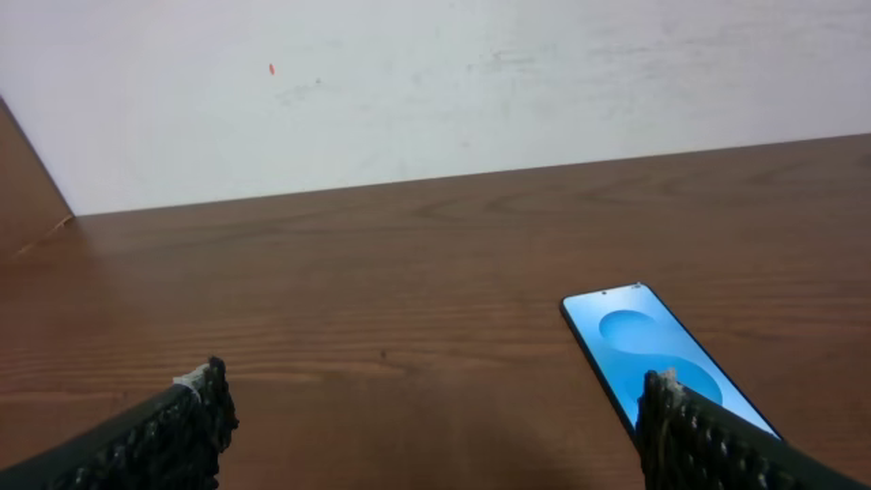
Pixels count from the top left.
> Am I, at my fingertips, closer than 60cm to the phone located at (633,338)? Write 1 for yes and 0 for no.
1
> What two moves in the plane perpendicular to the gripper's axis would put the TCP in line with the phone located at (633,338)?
13.7cm right / 12.4cm down
